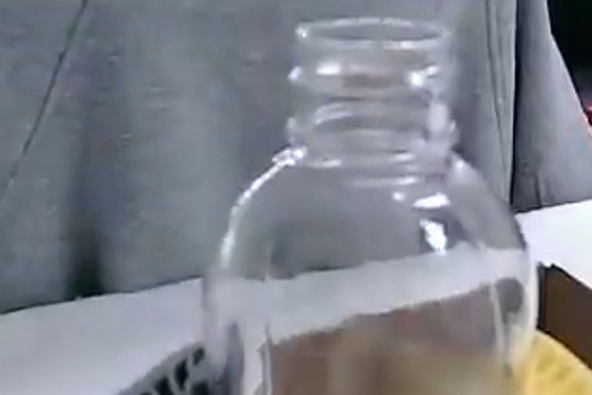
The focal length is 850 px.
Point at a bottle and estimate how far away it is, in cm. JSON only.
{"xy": [367, 298], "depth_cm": 9.7}
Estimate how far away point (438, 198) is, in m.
0.100
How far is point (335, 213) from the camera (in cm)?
9.9
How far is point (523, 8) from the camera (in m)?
0.512
